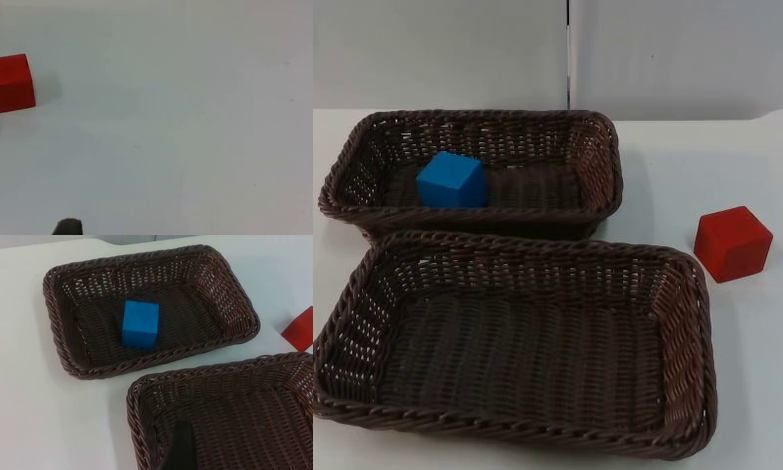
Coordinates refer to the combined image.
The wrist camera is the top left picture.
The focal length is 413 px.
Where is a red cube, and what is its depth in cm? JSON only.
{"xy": [10, 82], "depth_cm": 48.6}
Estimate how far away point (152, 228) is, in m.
0.417
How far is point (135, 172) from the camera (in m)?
0.462
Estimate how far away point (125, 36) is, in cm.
62.0
